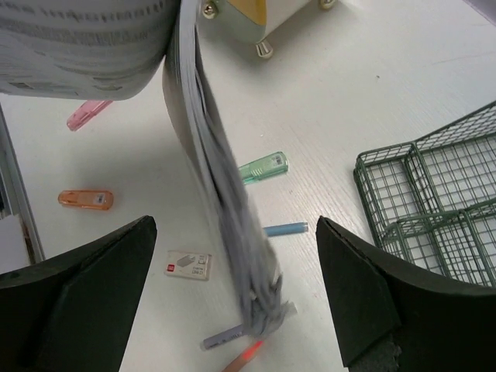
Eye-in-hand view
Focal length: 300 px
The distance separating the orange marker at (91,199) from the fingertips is 35.1cm.
